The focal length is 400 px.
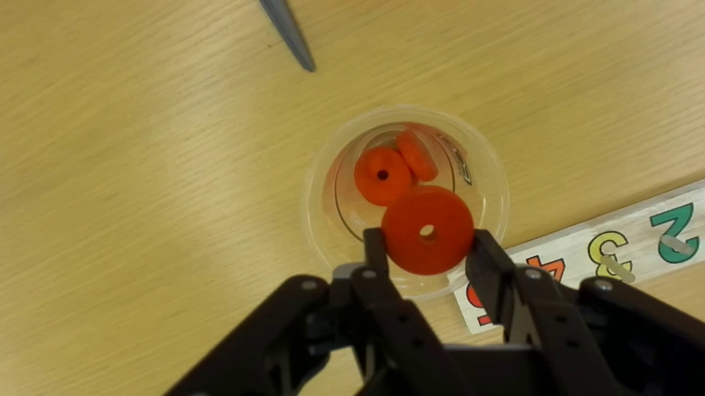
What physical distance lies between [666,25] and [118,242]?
40.8 centimetres

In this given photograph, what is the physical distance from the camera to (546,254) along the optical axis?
29.1 centimetres

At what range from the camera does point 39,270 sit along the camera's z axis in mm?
326

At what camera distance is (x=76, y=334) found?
33.9 cm

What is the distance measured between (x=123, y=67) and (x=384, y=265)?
250 millimetres

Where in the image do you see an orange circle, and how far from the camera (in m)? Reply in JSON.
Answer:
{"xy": [438, 254], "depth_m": 0.163}

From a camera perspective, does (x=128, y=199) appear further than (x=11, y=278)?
No

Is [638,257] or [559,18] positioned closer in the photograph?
[559,18]

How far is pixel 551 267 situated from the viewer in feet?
0.962

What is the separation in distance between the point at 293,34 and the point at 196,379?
23.0 cm

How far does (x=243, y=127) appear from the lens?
28.6 centimetres

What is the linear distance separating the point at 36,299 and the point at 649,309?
41.1cm

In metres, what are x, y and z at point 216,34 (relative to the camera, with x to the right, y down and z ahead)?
(-0.092, -0.111, 0.270)

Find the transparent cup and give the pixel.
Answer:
(407, 111)

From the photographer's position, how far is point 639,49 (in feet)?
0.843

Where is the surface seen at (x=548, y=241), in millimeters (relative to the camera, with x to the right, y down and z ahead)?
(139, 29, 290)

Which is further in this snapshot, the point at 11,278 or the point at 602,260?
the point at 11,278

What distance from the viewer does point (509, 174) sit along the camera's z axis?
28.6 centimetres

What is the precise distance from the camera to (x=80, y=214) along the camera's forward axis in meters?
0.310
